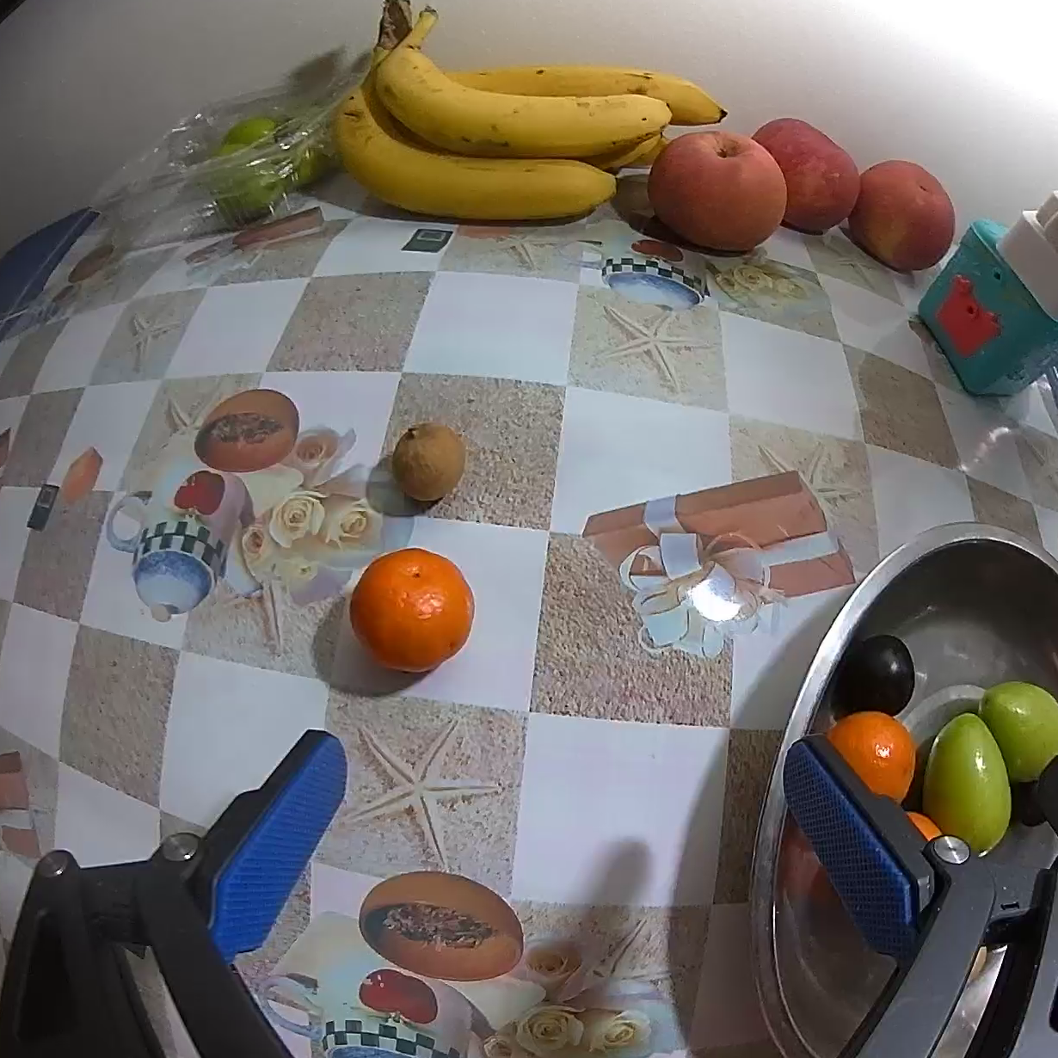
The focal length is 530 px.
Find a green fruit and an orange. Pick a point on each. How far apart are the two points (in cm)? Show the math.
Green fruit: pixel (964, 776), depth ≈ 13.5 cm
Orange: pixel (410, 605), depth ≈ 14.2 cm
Offset in the image plane ≈ 19.3 cm
Depth offset = 14.2 - 13.5 = 0.7 cm
Total distance = √(offset in the image plane² + depth offset²) = √(19.3² + 0.7²) = 19.3 cm
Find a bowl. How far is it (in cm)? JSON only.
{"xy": [983, 609], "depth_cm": 17.7}
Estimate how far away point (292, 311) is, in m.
0.204
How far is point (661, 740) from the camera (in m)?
0.163
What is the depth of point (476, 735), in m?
0.160
